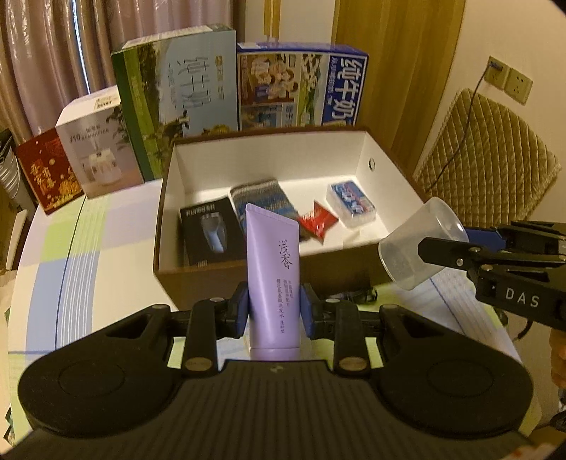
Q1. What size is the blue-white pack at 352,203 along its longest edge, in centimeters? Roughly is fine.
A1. 9 centimeters

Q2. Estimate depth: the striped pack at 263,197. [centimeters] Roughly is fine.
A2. 44 centimeters

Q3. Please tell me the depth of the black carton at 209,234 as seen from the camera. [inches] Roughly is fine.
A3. 14 inches

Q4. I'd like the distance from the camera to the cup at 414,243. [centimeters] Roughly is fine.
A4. 18 centimeters

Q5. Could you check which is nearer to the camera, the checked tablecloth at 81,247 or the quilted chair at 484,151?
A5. the checked tablecloth

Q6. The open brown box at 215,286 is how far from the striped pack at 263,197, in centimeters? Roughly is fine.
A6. 21 centimeters

